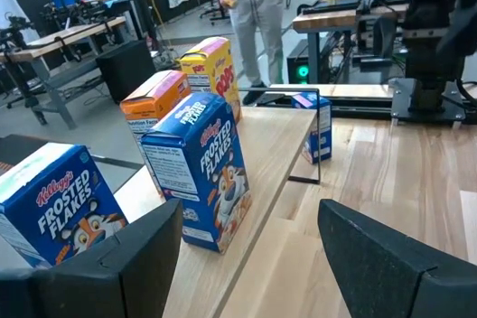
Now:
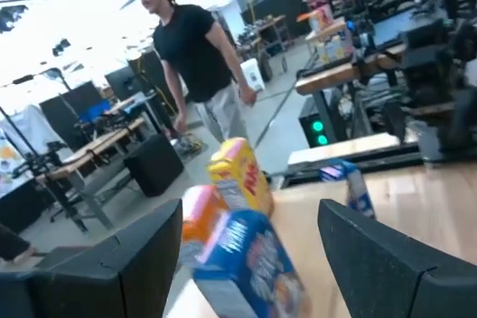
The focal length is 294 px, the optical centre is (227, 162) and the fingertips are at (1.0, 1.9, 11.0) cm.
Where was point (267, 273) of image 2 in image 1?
[216, 155]
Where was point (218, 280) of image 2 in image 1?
[166, 146]
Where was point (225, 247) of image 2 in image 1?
[179, 119]
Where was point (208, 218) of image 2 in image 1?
[170, 101]
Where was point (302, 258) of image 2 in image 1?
[253, 167]
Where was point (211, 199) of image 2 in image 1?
[178, 84]
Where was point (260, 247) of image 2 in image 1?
[216, 131]
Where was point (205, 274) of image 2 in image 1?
[154, 139]
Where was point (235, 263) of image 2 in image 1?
[187, 132]
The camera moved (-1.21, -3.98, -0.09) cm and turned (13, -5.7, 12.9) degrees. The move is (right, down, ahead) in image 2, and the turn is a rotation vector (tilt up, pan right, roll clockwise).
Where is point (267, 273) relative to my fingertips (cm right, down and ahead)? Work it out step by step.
Same point in image 1: (216, 155)
Lens distortion: small
With the camera's turn undone = (216, 155) rotated by (-13, 5.7, -12.9) degrees = (252, 221)
Shift in y = 221 - 273 = -52 px
Pixels from centre = 221 - 162 = 59 px
Depth = (focal length × move down - pixels from centre × move ahead) / shift = (294 × (-3.98) - 59 × (-0.09)) / (-52) = (-1170.12 - (-5.31)) / (-52) = -1164.81 / (-52) = 22.4 cm
Right of the camera = (x - centre x) × depth / focal length = (267 - 227) × 22.4 / 294 = 3.0 cm
Down from the camera = (y - centre y) × depth / focal length = (273 - 162) × 22.4 / 294 = 8.5 cm
Offset = (right, down, depth) - fingertips = (3.0, 8.5, 22.4) - (1.0, 1.9, 11.0) = (2.0, 6.6, 11.4) cm
Between the fingers? no
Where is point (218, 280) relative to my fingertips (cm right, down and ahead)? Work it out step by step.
Same point in image 1: (166, 146)
Lens distortion: small
With the camera's turn undone = (166, 146) rotated by (-13, 5.7, -12.9) degrees = (201, 223)
Shift in y = 223 - 280 = -57 px
Pixels from centre = 223 - 162 = 61 px
Depth = (focal length × move down - pixels from centre × move ahead) / shift = (294 × (-3.98) - 61 × (-0.09)) / (-57) = (-1170.12 - (-5.49)) / (-57) = -1164.63 / (-57) = 20.4 cm
Right of the camera = (x - centre x) × depth / focal length = (218 - 227) × 20.4 / 294 = -0.6 cm
Down from the camera = (y - centre y) × depth / focal length = (280 - 162) × 20.4 / 294 = 8.2 cm
Offset = (right, down, depth) - fingertips = (-0.6, 8.2, 20.4) - (1.0, 1.9, 11.0) = (-1.6, 6.3, 9.4) cm
Between the fingers? no
